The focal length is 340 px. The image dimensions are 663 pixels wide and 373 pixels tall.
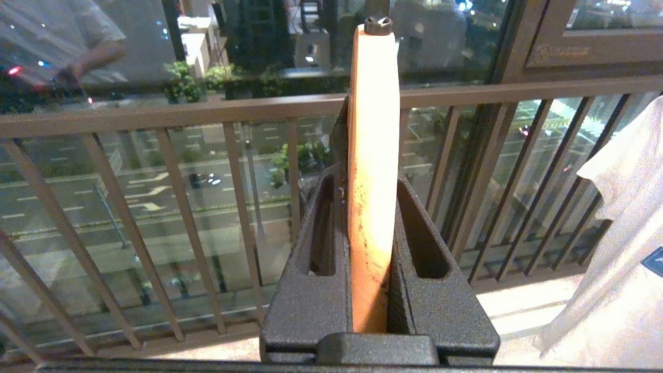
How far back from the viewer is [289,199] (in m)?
0.83

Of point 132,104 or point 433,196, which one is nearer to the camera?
point 132,104

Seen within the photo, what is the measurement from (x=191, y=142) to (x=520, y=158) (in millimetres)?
843

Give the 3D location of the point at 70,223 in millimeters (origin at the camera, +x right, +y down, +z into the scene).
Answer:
(-575, 75, 722)

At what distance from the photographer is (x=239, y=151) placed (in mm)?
717

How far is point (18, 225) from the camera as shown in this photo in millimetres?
704

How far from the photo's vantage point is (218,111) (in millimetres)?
650

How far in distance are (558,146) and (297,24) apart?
2.654 feet

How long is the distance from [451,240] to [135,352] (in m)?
1.04

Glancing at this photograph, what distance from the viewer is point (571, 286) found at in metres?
1.33

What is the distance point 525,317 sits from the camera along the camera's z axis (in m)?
1.23

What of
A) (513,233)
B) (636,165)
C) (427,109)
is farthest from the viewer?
(513,233)

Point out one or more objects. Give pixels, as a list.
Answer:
- wooden hanger (373, 155)

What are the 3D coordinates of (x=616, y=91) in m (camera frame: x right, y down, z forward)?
(0.730, -0.252, 0.864)

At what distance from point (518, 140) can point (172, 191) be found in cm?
88.6

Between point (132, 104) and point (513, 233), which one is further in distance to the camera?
point (513, 233)

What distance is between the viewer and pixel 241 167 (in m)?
0.74

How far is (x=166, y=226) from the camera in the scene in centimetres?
78.7
